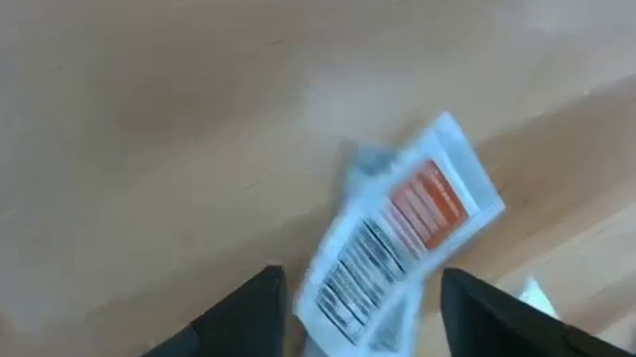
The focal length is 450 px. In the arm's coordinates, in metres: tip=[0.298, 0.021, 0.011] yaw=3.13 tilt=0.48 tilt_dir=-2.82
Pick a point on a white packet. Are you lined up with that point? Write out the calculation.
White packet: at (412, 216)
Going straight down, the gripper lands at: (364, 287)
Gap right in the picture ≈ 0.014 m
Gap up in the picture ≈ 0.017 m
Picture right, in the arm's axes = (cos(yaw), sin(yaw)) = (cos(3.13), sin(3.13)) = (-1.000, 0.012)
Picture up, in the arm's axes = (-sin(yaw), cos(yaw)) = (-0.012, -1.000)
Move = gap right × picture right + gap up × picture up = 0.014 × (-1.000, 0.012) + 0.017 × (-0.012, -1.000) = (-0.014, -0.017) m
New position = tip + move = (0.298, 0.021) + (-0.014, -0.017) = (0.284, 0.004) m
Length of the move = √((-0.014)² + (-0.017)²) = 0.022 m
Lined up (within 0.02 m)? 0.022 ≥ 0.02, so no
